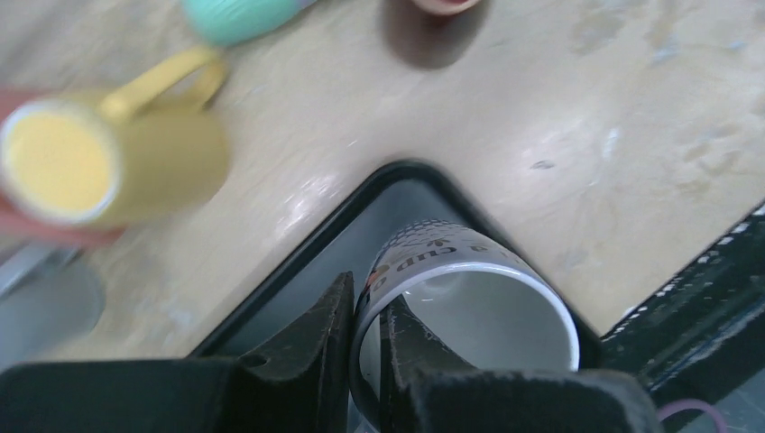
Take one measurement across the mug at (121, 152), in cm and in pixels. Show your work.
Real span ≈ 6.6 cm
Opposite edges: (101, 90), (143, 219)
Apparent span = √((143 - 101)² + (219 - 90)²) = 136 px
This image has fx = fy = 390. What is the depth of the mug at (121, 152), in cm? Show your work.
Distance from the camera = focal length · real span / apparent span = 390 · 6.6 / 136 = 18.9 cm
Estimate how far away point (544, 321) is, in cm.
12.9
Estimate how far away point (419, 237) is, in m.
0.152
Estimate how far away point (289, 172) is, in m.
0.281
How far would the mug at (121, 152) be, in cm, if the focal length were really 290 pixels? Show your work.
Distance from the camera = focal length · real span / apparent span = 290 · 6.6 / 136 = 14.1 cm
